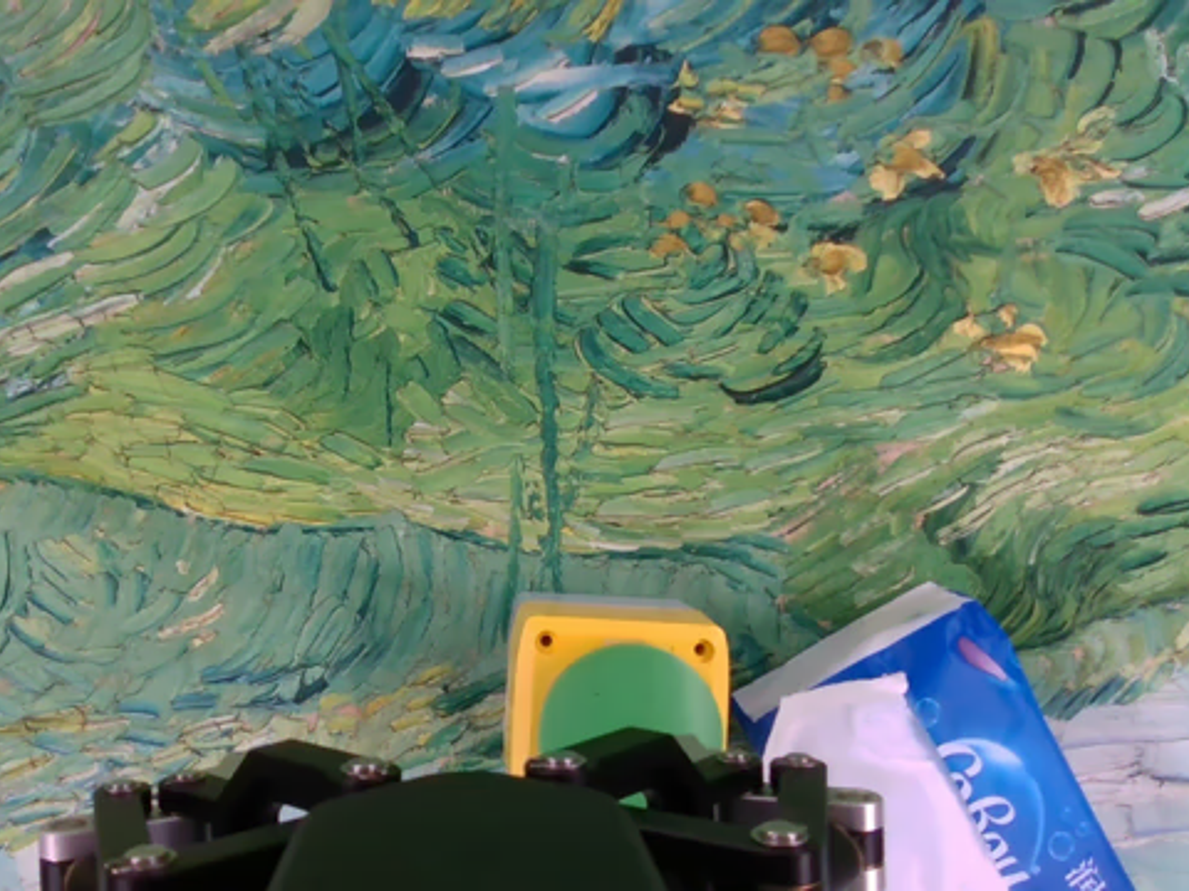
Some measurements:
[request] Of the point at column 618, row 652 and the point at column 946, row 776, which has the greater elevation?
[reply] The point at column 618, row 652
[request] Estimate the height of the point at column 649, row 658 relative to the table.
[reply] About 8 centimeters
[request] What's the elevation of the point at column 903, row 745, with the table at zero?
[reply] About 5 centimeters
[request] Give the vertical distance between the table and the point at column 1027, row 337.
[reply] About 0 centimeters
